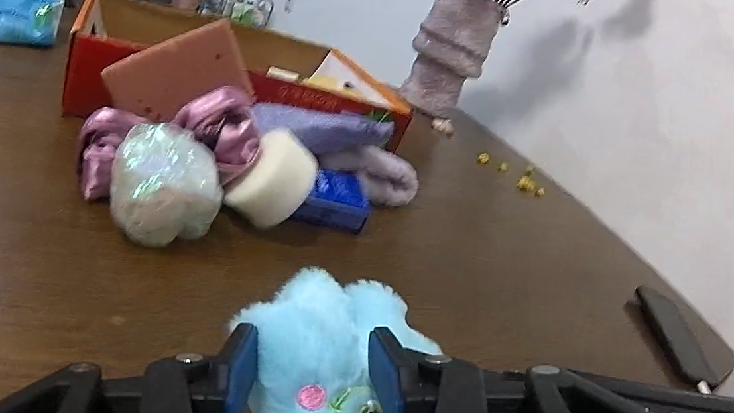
Which direction, left or right as seen in the image, should the blue tissue pack seen at (7, 10) be nudged to get it closer to the cream sponge roll seen at (270, 185)?
right
Moving at the same steady speed straight from the camera, which could the gripper reach last, the cream sponge roll seen at (270, 185) or the fluffy light-blue plush toy seen at (326, 371)?
the cream sponge roll
To crop the fluffy light-blue plush toy seen at (326, 371) out of the photo while keeping the cream sponge roll seen at (270, 185), which edge should you trim from: top or bottom?
bottom
Would shifting the blue tissue pack seen at (7, 10) a little to the left in the picture bring it closer to the pink sponge block seen at (180, 73) there?
no
If a bug swapped left and right in a detector, which object would it wrongly call the right one, the cream sponge roll seen at (270, 185) or the dark phone seen at (674, 335)?
the cream sponge roll
Suppose the fluffy light-blue plush toy seen at (326, 371) got nudged directly away from the iridescent bath puff seen at (164, 192). Would it move to the left or right in the image?
right
